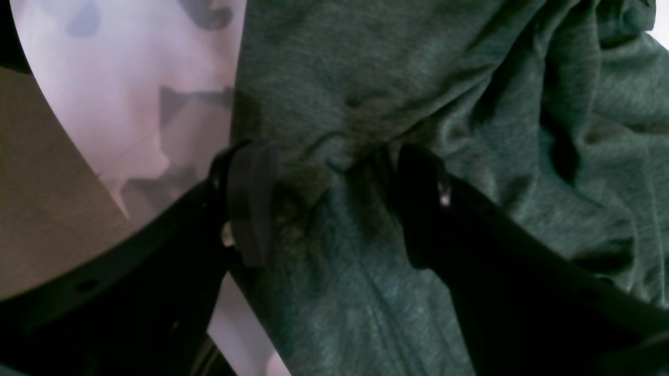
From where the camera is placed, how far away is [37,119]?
819mm

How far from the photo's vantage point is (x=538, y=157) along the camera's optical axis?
0.118 meters

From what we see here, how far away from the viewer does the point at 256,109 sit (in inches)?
4.84

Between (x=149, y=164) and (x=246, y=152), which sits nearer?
(x=246, y=152)

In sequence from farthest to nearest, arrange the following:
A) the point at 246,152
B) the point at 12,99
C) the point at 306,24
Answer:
the point at 12,99, the point at 306,24, the point at 246,152

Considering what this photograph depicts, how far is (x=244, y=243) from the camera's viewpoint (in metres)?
0.089

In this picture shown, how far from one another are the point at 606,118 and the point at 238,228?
0.481ft

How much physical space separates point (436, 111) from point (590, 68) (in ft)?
0.182

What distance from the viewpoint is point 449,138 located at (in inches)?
4.74

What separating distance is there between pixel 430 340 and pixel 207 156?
14.0 cm

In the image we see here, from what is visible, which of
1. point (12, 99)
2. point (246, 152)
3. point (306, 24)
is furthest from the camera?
point (12, 99)

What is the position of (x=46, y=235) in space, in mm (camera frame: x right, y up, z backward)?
(-906, -149, -886)

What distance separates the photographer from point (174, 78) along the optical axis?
0.407 ft

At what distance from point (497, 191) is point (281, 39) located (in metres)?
0.112

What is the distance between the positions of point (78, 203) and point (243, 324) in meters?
1.029

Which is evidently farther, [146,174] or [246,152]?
[146,174]

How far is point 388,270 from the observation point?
0.132 metres

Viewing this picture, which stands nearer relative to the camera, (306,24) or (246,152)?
(246,152)

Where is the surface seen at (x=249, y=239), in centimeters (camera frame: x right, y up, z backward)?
(-2.6, -1.6, -8.8)

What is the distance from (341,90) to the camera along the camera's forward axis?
12.1 centimetres

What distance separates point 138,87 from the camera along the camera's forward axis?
125mm

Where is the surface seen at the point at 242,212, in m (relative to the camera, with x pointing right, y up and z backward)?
(-0.027, -0.007, -0.084)

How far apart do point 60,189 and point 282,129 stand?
1.093 m
